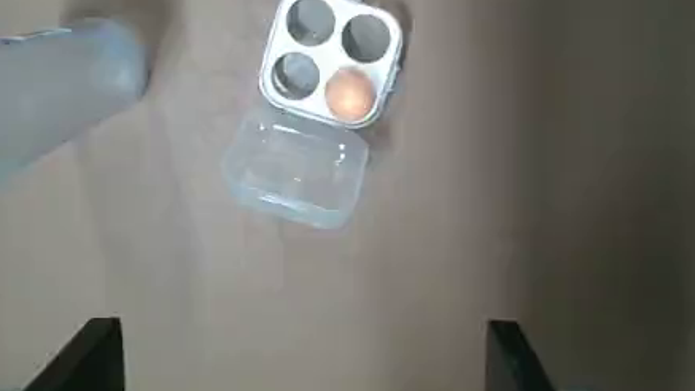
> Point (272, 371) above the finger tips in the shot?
no
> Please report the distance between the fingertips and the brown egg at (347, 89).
34.7 cm
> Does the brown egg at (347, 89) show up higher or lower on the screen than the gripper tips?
higher
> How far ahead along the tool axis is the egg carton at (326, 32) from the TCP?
37.3 cm
